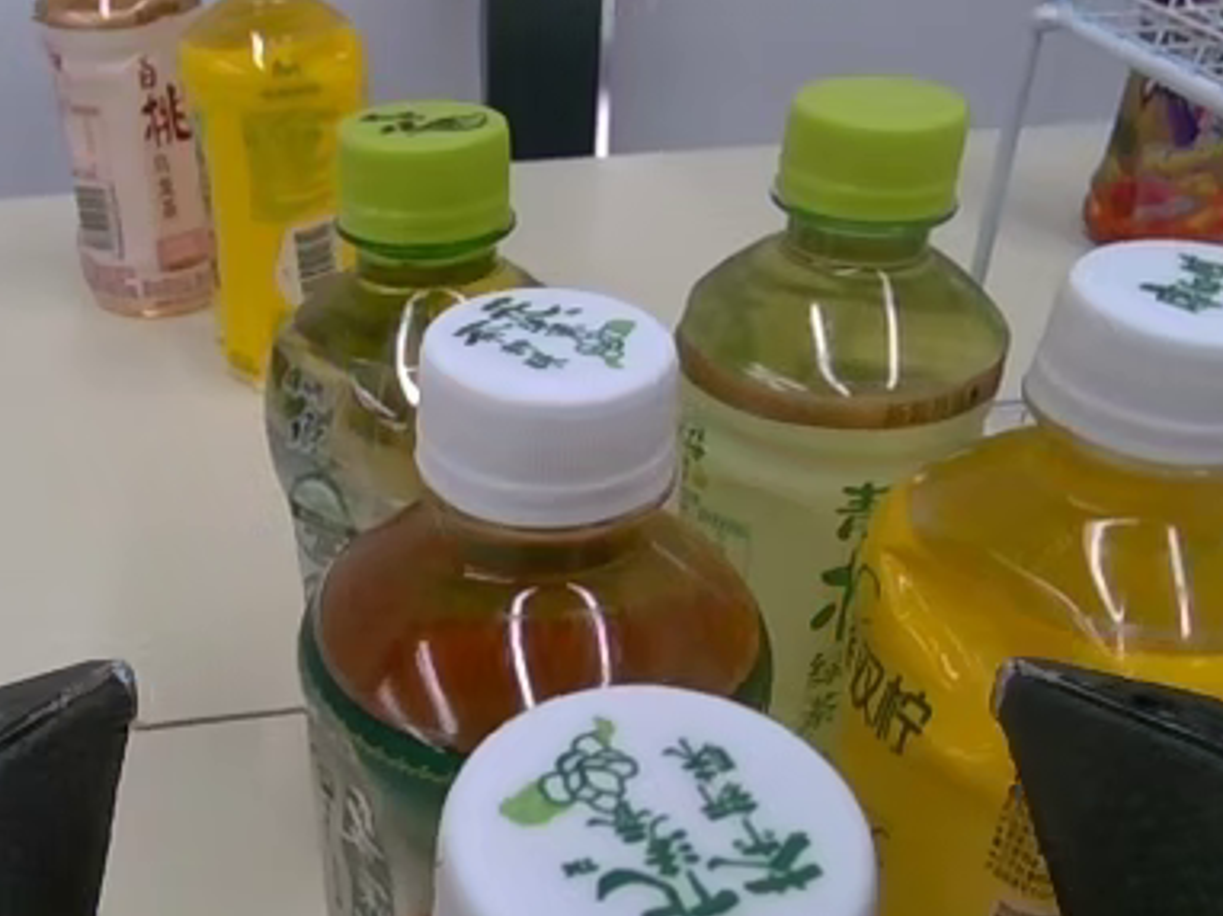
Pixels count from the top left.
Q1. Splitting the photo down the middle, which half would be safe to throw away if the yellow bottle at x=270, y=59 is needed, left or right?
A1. right

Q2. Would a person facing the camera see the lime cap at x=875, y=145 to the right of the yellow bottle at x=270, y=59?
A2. no

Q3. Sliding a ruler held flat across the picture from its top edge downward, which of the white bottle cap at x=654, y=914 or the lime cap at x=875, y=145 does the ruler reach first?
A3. the lime cap

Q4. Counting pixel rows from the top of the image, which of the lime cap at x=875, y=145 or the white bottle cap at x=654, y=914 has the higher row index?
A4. the white bottle cap

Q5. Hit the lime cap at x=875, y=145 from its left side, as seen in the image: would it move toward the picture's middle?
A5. no

